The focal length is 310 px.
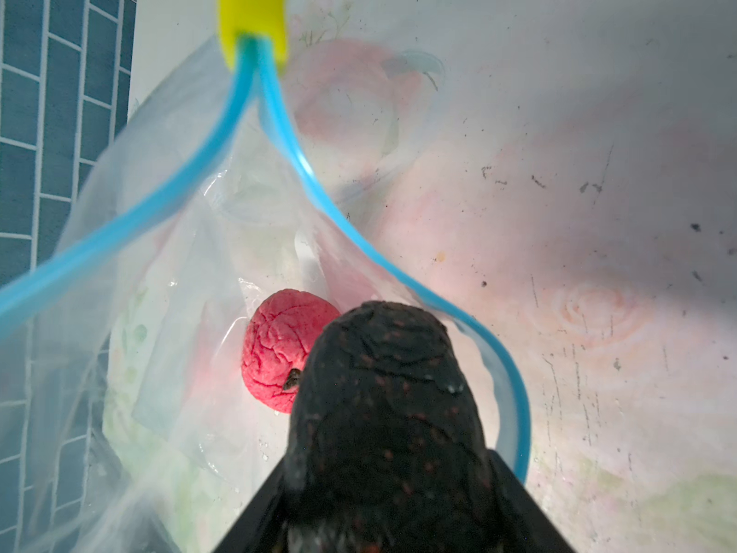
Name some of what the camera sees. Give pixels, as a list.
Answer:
- bag [176, 287]

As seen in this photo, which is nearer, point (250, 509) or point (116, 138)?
point (250, 509)

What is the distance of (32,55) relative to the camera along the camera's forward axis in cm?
48.8

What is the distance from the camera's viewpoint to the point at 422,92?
213 millimetres

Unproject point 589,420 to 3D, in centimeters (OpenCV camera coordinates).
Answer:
(11.3, 6.8, 14.9)

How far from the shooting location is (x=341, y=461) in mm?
65

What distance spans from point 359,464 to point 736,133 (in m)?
0.191

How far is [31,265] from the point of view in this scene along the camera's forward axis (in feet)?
1.696

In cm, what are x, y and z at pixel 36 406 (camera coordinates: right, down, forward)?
(-55.5, 20.4, 54.8)

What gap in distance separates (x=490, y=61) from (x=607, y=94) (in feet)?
0.221

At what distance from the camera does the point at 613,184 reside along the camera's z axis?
0.486ft

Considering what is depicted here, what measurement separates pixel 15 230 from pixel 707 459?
2.568 feet

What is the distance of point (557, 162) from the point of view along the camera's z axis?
6.41 inches

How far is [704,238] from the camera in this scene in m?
0.128

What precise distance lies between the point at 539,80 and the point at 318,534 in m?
0.212

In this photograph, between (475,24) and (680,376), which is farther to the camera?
(475,24)

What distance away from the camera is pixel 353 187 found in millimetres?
246

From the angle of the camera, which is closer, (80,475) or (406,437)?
(406,437)
